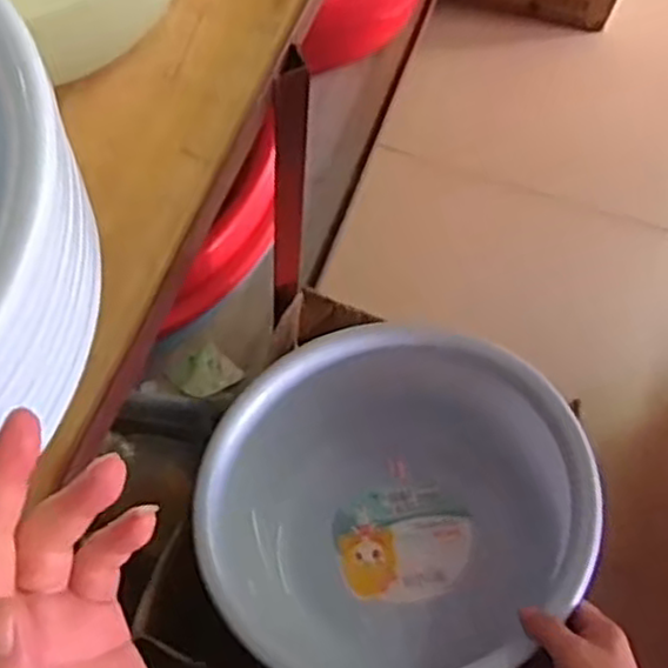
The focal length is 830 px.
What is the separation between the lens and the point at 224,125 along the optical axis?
627 mm

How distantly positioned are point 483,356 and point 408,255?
0.519m

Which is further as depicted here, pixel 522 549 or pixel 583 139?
pixel 583 139

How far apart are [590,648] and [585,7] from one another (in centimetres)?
137.0

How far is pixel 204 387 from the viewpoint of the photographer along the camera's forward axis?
121.1 cm

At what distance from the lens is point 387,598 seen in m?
0.838

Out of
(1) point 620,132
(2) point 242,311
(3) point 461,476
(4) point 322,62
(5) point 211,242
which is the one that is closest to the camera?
(3) point 461,476

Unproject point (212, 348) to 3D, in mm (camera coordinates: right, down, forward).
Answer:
(-183, 22, 1241)

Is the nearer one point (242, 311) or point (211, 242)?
point (211, 242)

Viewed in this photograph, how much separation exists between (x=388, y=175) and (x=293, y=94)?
27.25 inches

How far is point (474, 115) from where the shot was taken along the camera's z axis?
2.054 m

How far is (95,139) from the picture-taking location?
61.3 cm

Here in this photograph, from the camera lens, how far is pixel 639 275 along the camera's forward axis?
55.17 inches

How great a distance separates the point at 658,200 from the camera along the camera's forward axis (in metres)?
1.820

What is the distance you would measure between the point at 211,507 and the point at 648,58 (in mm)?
1433

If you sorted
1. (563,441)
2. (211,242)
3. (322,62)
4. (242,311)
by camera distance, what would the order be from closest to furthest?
(563,441) < (211,242) < (242,311) < (322,62)

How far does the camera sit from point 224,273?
3.431ft

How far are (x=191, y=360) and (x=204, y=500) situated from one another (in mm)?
497

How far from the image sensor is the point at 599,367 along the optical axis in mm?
1330

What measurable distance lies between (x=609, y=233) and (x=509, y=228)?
177 millimetres

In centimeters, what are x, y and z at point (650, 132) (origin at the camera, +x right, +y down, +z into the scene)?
(64.6, -41.0, 181.1)

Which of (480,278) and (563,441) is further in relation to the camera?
(480,278)

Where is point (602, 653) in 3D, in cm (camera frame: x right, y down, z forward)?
(19.8, 23.6, 61.8)
